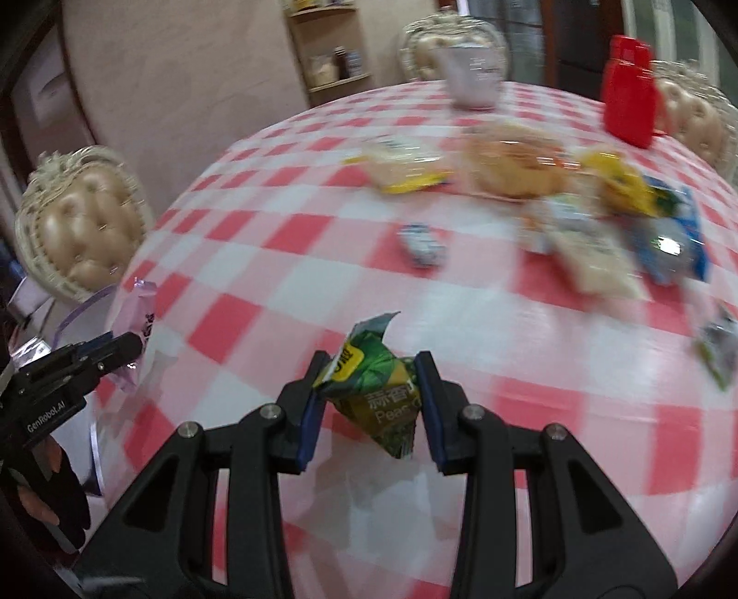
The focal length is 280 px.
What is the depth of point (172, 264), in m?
0.277
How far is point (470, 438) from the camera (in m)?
0.070
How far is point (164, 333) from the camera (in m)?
0.205
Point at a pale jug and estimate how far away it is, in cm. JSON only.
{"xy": [472, 76], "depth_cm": 38.5}
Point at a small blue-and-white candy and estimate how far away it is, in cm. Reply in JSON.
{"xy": [422, 243], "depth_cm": 19.6}
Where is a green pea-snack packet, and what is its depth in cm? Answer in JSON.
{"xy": [373, 392], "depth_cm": 9.4}
